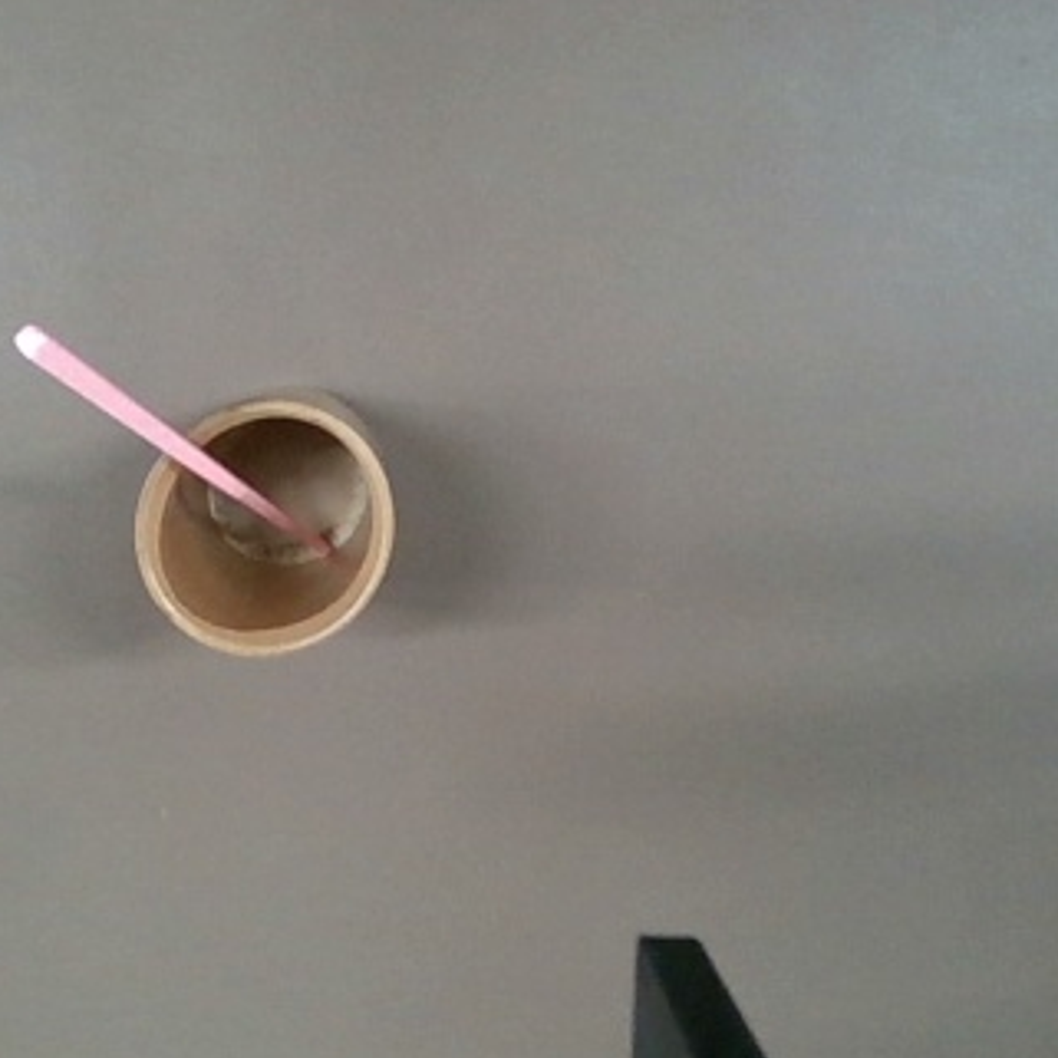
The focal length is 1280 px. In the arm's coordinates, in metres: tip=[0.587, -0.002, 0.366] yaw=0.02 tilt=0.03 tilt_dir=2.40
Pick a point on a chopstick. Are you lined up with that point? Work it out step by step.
Chopstick: pixel (159, 430)
Spot straight below the gripper: (329, 609)
Gap right in the image ≈ -0.048 m
Gap up in the image ≈ 0.059 m
Image right, in the arm's axes = (cos(yaw), sin(yaw)) = (cos(0.02), sin(0.02)) = (1.000, 0.020)
Image up, in the arm's axes = (-sin(yaw), cos(yaw)) = (-0.020, 1.000)
Move = gap right × image right + gap up × image up = -0.048 × (1.000, 0.020) + 0.059 × (-0.020, 1.000) = (-0.049, 0.058) m
Target = tip + move = (0.587, -0.002) + (-0.049, 0.058) = (0.538, 0.056) m
Distance to move = √((-0.049)² + 0.058²) = 0.076 m
Lined up (within 0.02 m)? 0.076 ≥ 0.02, so no
